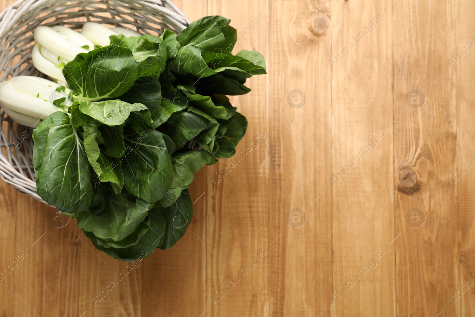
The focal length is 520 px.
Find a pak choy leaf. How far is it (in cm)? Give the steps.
Pixel: (61, 165)
Edges: (51, 114), (72, 211)
Apparent span = sqrt((72 - 51)**2 + (211 - 114)**2) = 99 px
Actual span ~ 11.5 cm
Depth = focal length * actual span / apparent span = 520 * 11.5 / 99 = 60.4 cm
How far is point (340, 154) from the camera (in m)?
0.81
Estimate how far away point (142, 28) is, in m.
0.75
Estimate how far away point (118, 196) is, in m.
0.67
